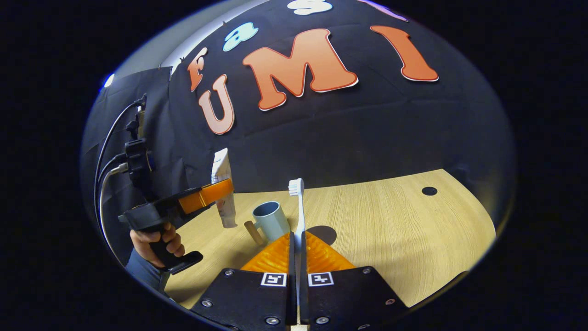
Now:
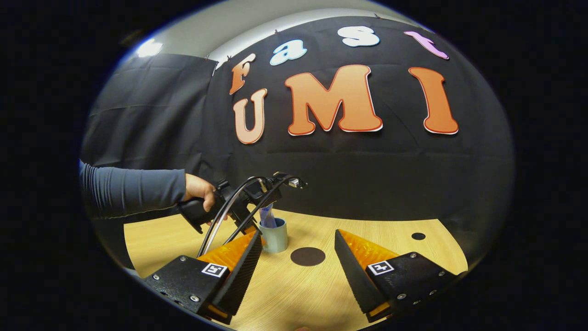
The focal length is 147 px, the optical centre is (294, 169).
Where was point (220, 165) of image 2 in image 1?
[204, 163]
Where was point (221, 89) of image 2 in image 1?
[182, 90]
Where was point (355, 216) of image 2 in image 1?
[357, 180]
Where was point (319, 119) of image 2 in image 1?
[288, 87]
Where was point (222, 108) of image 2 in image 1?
[188, 107]
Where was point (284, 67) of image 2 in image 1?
[238, 50]
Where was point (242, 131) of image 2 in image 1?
[213, 122]
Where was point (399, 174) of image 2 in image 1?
[390, 127]
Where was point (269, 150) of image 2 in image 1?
[246, 132]
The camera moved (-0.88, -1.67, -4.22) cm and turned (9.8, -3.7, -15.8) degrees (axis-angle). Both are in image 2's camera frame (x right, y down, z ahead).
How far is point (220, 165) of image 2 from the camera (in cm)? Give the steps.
Match in image 1: (204, 163)
Lens distortion: too large to triangulate
Estimated depth ≈ 85.0 cm
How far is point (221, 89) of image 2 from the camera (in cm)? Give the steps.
Match in image 1: (182, 90)
Lens distortion: too large to triangulate
Estimated depth ≈ 80.4 cm
